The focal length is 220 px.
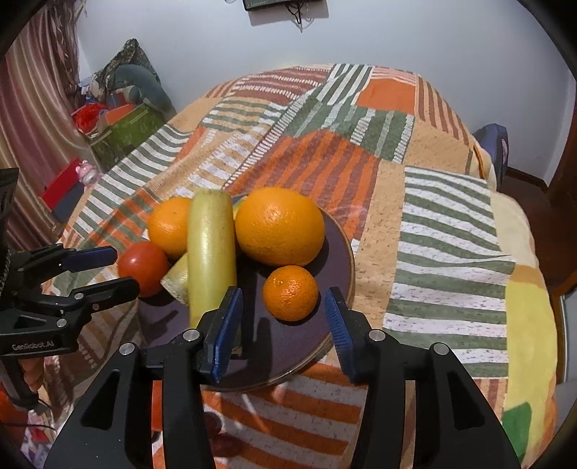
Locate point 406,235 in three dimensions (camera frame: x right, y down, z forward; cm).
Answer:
(11.2, -0.4, 17.8)

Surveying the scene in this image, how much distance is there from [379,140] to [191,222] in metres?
0.288

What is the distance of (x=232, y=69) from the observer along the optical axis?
1.021 metres

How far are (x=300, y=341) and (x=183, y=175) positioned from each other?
0.300m

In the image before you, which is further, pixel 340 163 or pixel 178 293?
pixel 340 163

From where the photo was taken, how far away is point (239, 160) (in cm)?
30.0

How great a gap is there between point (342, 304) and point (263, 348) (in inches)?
2.83

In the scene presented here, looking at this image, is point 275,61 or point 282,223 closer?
point 282,223

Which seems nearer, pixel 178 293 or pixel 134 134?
pixel 178 293

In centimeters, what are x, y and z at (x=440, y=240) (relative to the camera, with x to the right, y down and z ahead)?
(14.5, 0.1, 16.7)

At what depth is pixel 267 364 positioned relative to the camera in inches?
4.91

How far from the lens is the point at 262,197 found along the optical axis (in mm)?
149

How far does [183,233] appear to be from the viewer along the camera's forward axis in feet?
0.595

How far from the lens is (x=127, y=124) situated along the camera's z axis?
1.031 metres

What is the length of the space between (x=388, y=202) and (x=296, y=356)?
16.7 centimetres

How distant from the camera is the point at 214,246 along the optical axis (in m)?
0.136

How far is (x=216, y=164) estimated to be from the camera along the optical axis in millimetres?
288

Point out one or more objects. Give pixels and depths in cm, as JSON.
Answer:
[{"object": "small mandarin", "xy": [290, 293], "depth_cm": 13.4}, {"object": "dark plate", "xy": [339, 245], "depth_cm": 16.9}, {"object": "red tomato", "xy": [144, 267], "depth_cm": 15.4}, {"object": "green box", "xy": [123, 134], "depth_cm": 102.3}]
